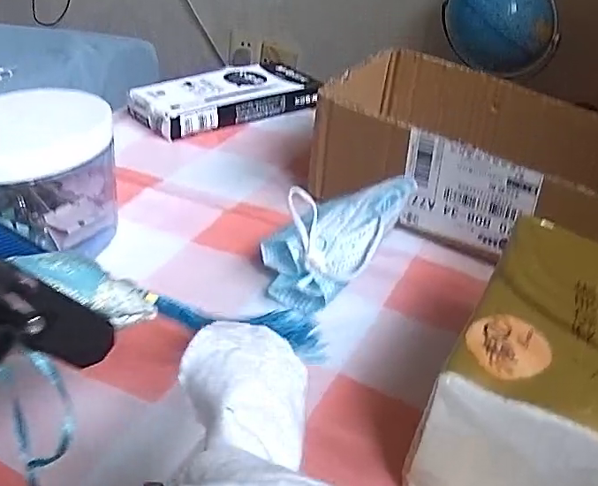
> The point at [156, 19] closer than the point at [447, 130]? (Y/N)
N
> Estimate depth: the point at [557, 248]. I need it in millimeters. Number only.
268
> Please give distance of the point at [298, 84] from the point at [223, 167]. I need it in millimeters. Number only.
141
> If I'm looking through this camera, how far away is the point at [483, 475]? I need it in millimeters. Number only.
203
> Could you tell me how far apart the point at [447, 130] and the point at [483, 475] really are? I need it in millimeters. Number only.
323
> What's the distance from my viewpoint to the point at [298, 84]? I need it in millimeters. Number only.
544
